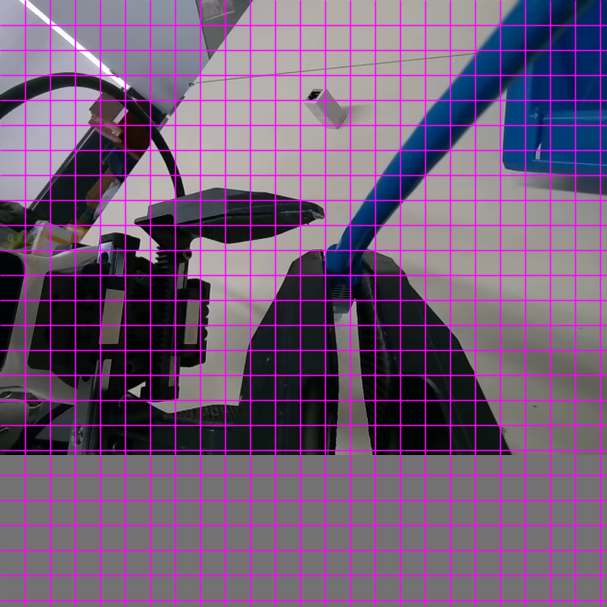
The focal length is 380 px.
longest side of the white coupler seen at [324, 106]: 3.9 cm
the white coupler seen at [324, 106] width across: 2.2 cm
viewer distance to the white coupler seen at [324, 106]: 31.4 cm
